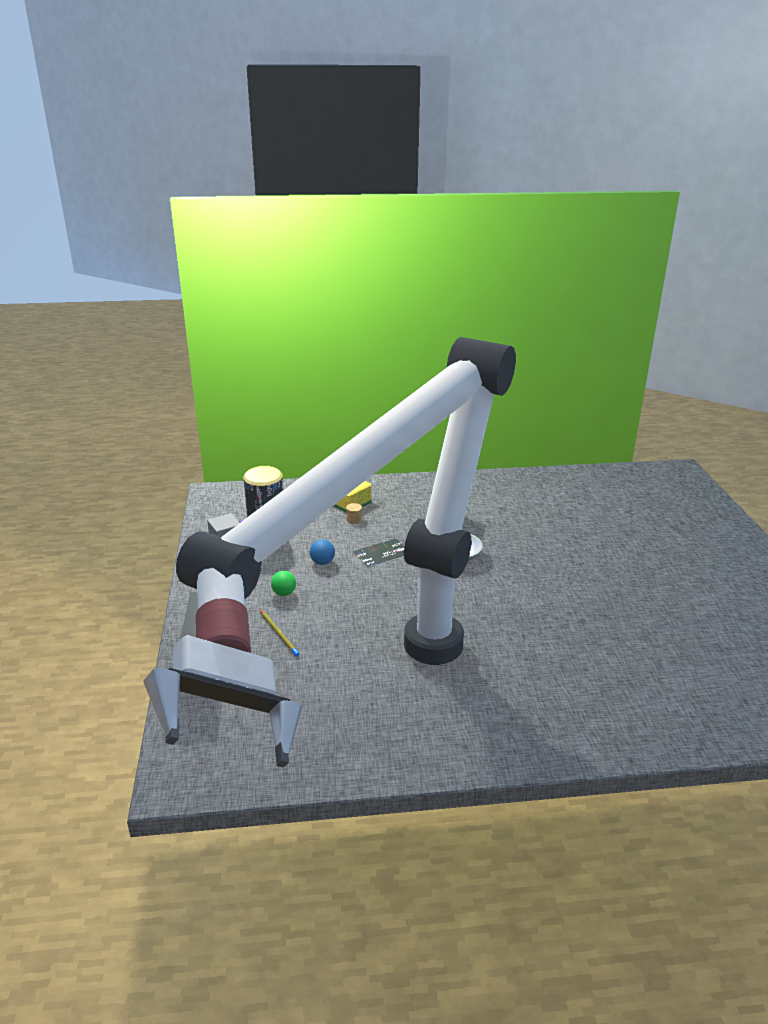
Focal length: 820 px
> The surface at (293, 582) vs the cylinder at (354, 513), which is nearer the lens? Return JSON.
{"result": "surface at (293, 582)"}
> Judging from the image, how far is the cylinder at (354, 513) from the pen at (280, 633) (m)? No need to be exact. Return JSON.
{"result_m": 0.3}
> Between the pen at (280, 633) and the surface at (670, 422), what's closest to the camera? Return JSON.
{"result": "pen at (280, 633)"}
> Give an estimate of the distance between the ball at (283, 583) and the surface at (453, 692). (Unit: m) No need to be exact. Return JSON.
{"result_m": 0.3}
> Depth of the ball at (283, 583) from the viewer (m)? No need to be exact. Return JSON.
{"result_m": 1.3}
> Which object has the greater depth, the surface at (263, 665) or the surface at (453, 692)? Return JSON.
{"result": "surface at (453, 692)"}
